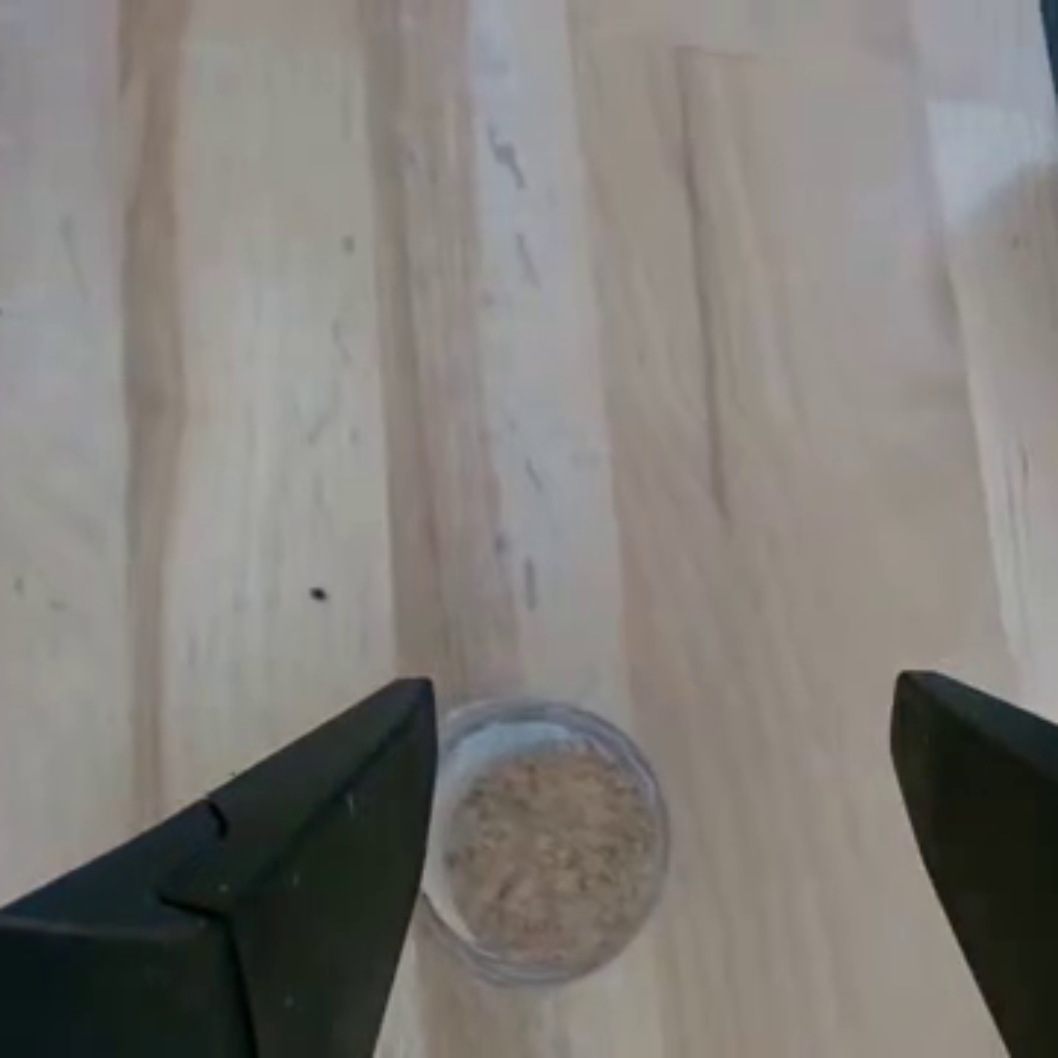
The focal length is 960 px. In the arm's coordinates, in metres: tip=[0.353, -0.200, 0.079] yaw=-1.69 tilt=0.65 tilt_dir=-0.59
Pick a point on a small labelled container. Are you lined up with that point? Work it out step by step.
Small labelled container: at (548, 836)
Going straight down, the gripper lands at: (583, 713)
Offset right in the picture: about -0.005 m
Offset up in the picture: about -0.017 m
Picture right, in the arm's axes = (cos(yaw), sin(yaw)) = (cos(-1.69), sin(-1.69)) = (-0.119, -0.993)
Picture up, in the arm's axes = (-sin(yaw), cos(yaw)) = (0.993, -0.119)
Move = offset right * picture right + offset up * picture up = -0.005 * (-0.119, -0.993) + (-0.017) * (0.993, -0.119) = (-0.016, 0.007) m
Goal = tip + move = (0.353, -0.200) + (-0.016, 0.007) = (0.337, -0.193) m
Distance to move = sqrt((-0.016)^2 + 0.007^2) = 0.017 m
Lined up (within 0.02 m)? 0.017 < 0.02, so yes
